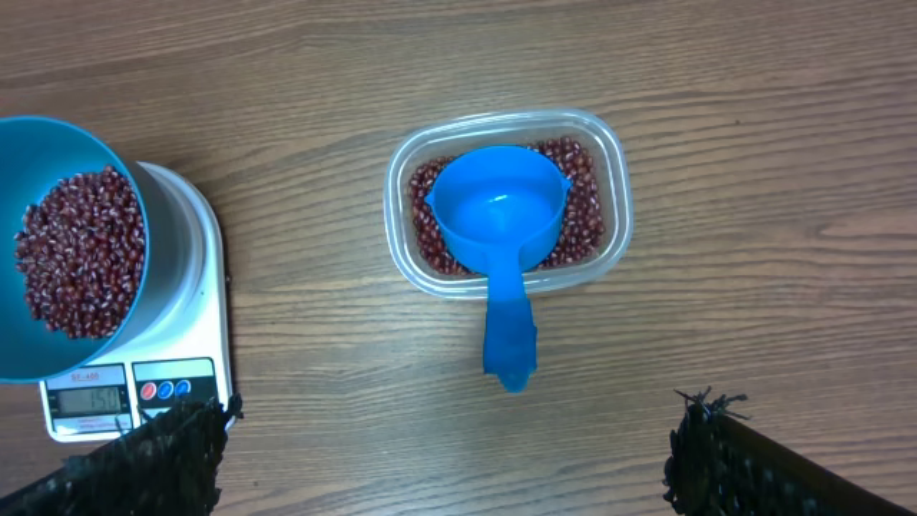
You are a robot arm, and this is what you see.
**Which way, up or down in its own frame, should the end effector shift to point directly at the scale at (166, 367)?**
Shift down.

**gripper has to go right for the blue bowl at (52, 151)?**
No.

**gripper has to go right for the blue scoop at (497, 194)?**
Yes.

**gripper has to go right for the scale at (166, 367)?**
No.

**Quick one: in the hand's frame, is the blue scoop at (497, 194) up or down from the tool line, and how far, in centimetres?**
Shift 2.7 cm down.

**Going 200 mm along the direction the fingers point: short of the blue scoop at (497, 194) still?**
Yes.

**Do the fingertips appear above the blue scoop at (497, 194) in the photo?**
No.

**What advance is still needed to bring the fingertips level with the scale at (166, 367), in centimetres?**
Around 22.3 cm forward.

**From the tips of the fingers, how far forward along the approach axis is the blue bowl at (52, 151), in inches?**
The blue bowl at (52, 151): 10.0 in.

